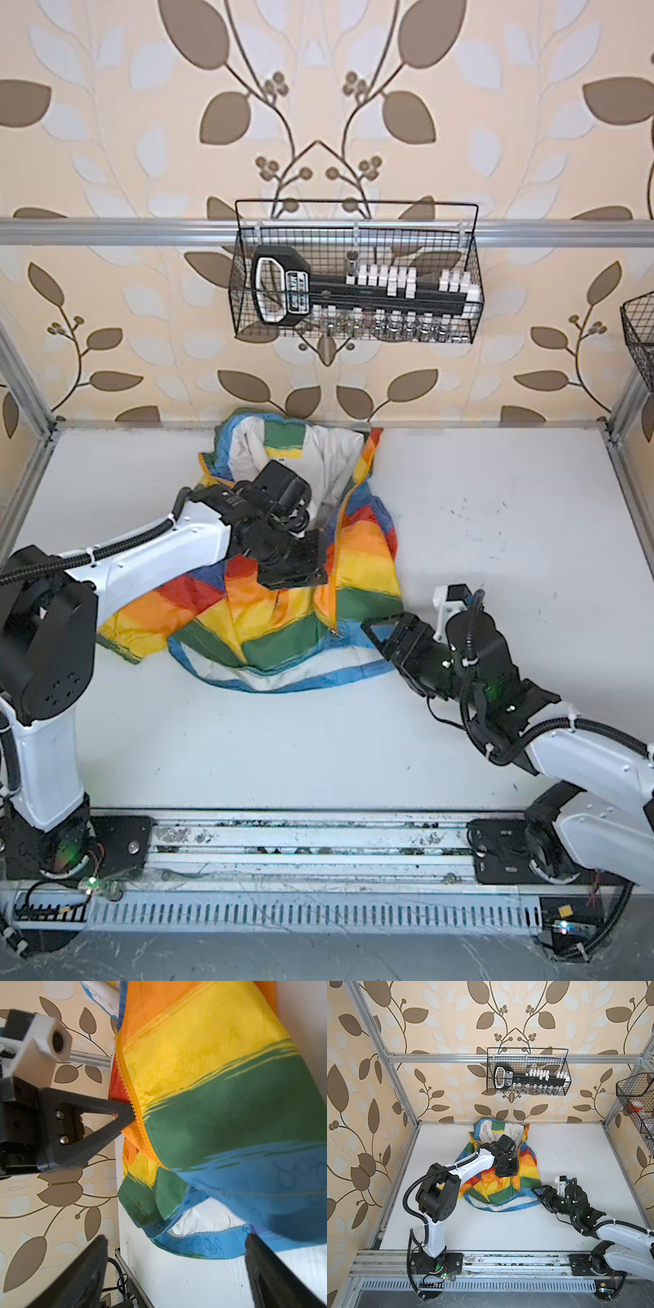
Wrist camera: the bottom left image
### Say the move that gets the fingers lined up with the blue hem at column 206, row 1246. Measure in inches. Tell me briefly.
1.3in to the right and 3.7in down.

### how far forward along the approach axis is the blue hem at column 206, row 1246 relative to the finger tips
Measure in inches. Tell me briefly.
2.5in from the fingertips.

